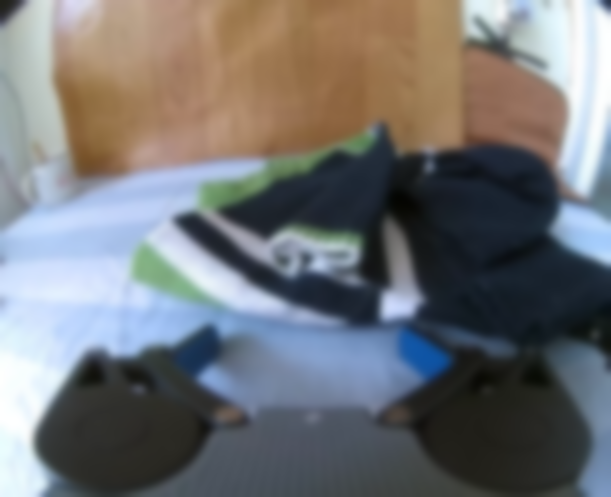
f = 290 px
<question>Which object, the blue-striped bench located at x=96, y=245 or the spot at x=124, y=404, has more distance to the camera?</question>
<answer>the blue-striped bench located at x=96, y=245</answer>
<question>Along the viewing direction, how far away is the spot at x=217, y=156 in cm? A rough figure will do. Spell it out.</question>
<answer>forty-four centimetres</answer>
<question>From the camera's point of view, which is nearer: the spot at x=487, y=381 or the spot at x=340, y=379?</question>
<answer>the spot at x=487, y=381</answer>
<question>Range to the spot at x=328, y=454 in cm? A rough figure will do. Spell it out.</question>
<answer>five centimetres</answer>
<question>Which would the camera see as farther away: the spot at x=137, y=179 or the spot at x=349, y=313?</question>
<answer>the spot at x=137, y=179</answer>
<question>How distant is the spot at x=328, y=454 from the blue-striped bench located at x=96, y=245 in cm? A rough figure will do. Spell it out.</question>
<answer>thirty centimetres</answer>
